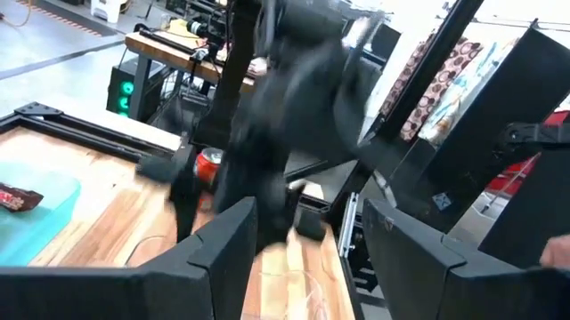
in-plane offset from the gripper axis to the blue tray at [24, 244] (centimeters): 33.6 left, then 16.1 down
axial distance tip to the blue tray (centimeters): 20.0
